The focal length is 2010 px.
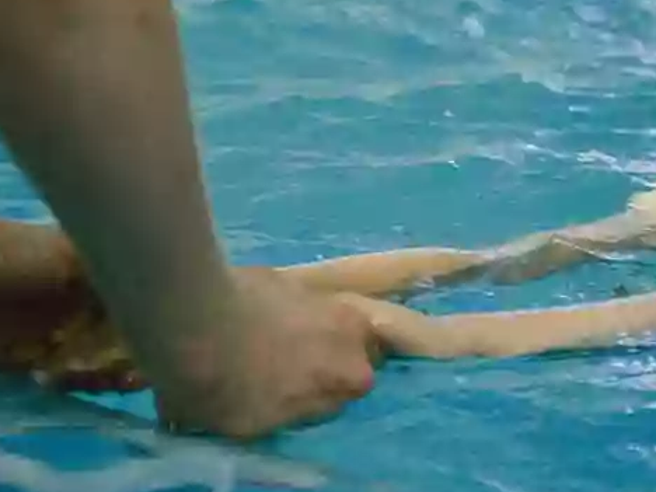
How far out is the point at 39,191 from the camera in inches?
60.6

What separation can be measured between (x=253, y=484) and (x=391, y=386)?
2.35ft

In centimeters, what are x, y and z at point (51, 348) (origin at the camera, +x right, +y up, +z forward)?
(-29, -11, 209)

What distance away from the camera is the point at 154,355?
1.71 meters

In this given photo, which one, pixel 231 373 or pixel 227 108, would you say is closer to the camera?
pixel 231 373

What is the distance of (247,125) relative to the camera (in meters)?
4.27

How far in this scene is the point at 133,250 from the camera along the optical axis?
156 cm

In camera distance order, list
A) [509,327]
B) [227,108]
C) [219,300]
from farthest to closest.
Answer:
1. [227,108]
2. [509,327]
3. [219,300]

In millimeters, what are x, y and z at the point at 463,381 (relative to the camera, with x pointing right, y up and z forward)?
(164, -165, 2440)

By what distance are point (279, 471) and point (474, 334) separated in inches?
30.0

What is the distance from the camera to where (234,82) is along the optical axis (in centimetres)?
474

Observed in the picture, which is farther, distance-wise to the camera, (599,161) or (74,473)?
(599,161)

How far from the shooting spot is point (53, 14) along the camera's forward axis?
4.62 feet

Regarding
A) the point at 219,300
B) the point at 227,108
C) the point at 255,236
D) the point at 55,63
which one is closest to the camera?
the point at 55,63

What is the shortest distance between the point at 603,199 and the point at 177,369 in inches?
75.5

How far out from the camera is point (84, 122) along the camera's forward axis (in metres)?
1.45

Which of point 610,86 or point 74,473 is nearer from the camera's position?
point 74,473

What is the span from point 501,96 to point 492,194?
0.89 metres

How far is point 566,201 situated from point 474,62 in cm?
136

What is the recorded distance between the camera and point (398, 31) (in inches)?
210

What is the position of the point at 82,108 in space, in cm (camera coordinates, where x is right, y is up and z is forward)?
(-18, 10, 145)

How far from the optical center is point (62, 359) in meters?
2.07

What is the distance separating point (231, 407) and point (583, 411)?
687 mm
